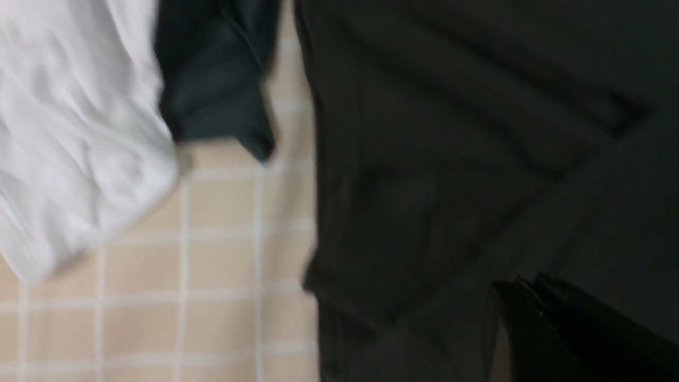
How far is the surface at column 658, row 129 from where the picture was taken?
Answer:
Depth: 26.5 cm.
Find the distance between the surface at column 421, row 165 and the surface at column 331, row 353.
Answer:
The distance is about 12.1 cm.
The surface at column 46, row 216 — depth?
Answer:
Roughly 27.2 cm from the viewpoint.
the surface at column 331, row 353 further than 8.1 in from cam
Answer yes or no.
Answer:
Yes.
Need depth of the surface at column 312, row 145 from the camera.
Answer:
It's roughly 28.3 cm from the lens.
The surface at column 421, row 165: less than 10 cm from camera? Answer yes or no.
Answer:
No.
